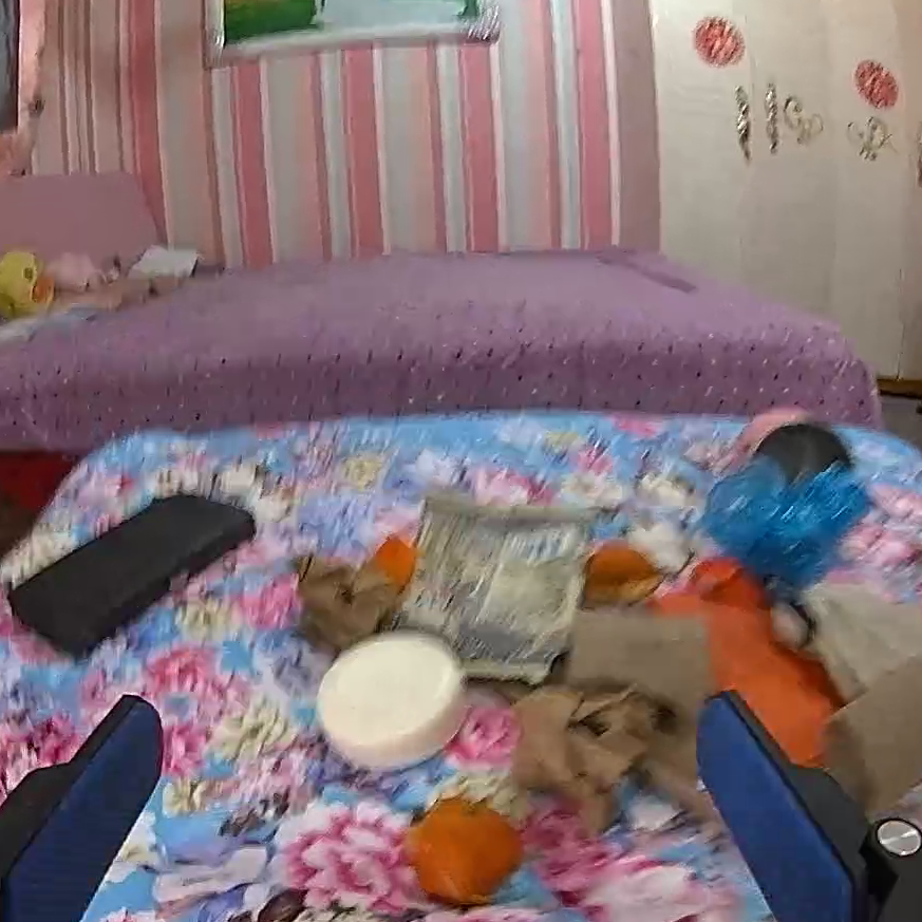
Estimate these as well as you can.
(1) Rotate the picture 90 degrees anticlockwise: which edge, top or bottom, is the black case at (106,583) now closer to?
Solution: Bottom
(2) If this photo were printed across a two-page spread, which page would the orange cloth at (786,688) be on, left or right?
Solution: Right
